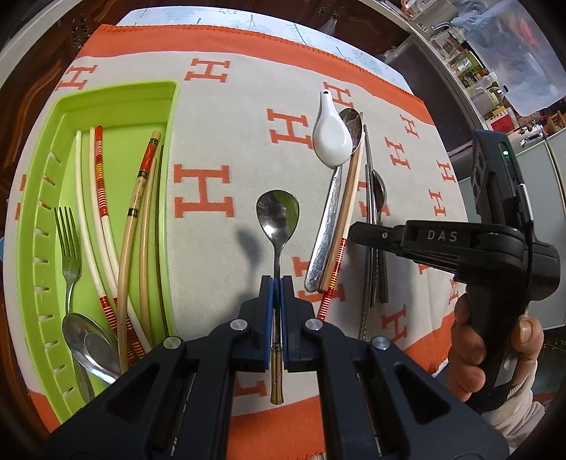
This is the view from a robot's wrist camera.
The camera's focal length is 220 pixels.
Q1. Give the depth of the metal spoon seen at <278, 216> relative to the camera. Round it.
A1. 5 inches, roughly.

Q2. What distance separates the spot at pixel <182, 252> from the camera? Round it.
A2. Roughly 6 inches.

Q3. What's the distance between the metal spoon seen at <278, 216> and the spot at pixel <192, 58>? Round it.
A3. My estimate is 9 inches.

Q4. Camera distance of the spot at pixel <127, 94>? Round it.
A4. It's about 5 inches away.

